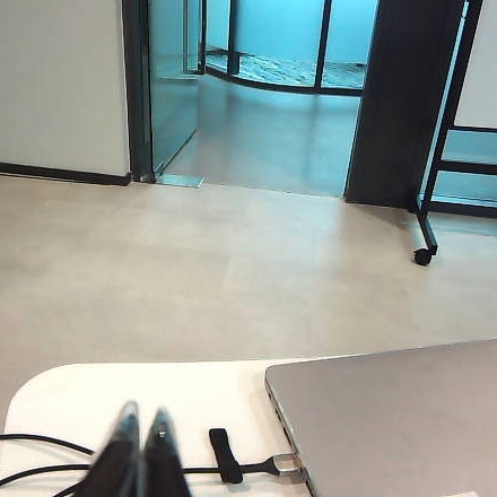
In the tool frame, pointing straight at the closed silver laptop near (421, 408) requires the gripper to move down.
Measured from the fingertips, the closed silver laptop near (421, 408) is 0.359 metres away.
